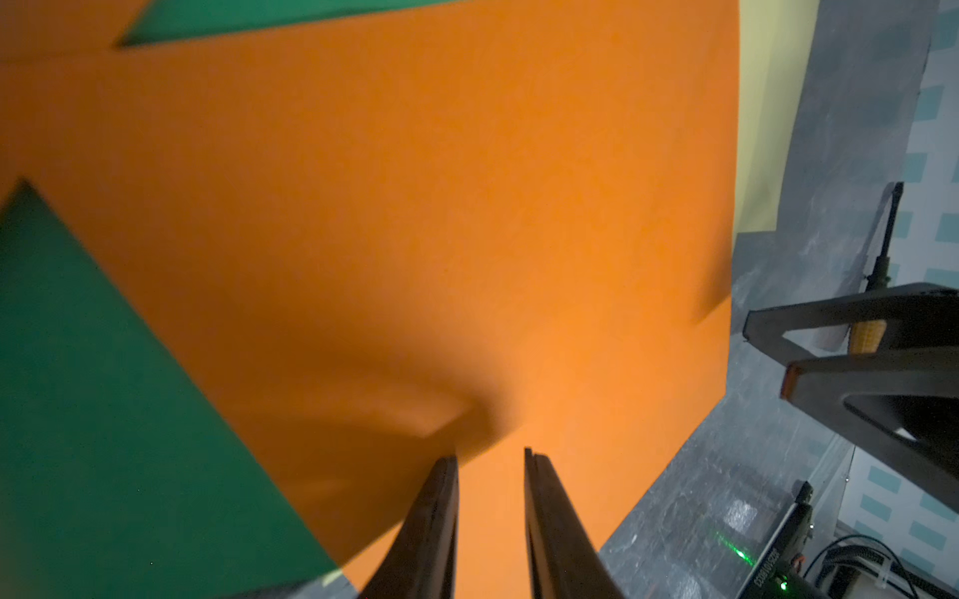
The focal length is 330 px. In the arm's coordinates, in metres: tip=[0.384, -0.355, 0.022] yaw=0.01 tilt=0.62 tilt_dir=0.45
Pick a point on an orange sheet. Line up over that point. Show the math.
Orange sheet: pixel (404, 215)
Spot straight below the gripper: (475, 469)
Error right in the image ≈ -0.019 m
Error up in the image ≈ 0.069 m
Image right, in the arm's axes = (cos(yaw), sin(yaw)) = (cos(0.01), sin(0.01)) = (1.000, 0.010)
Image up, in the arm's axes = (-sin(yaw), cos(yaw)) = (-0.010, 1.000)
Move = error right * image right + error up * image up = -0.019 * (1.000, 0.010) + 0.069 * (-0.010, 1.000) = (-0.020, 0.069) m
New position = tip + move = (0.384, -0.355) + (-0.020, 0.069) = (0.364, -0.286) m
Length of the move = sqrt((-0.020)^2 + 0.069^2) = 0.072 m
Lined up already (within 0.02 m)? 0.072 >= 0.02, so no
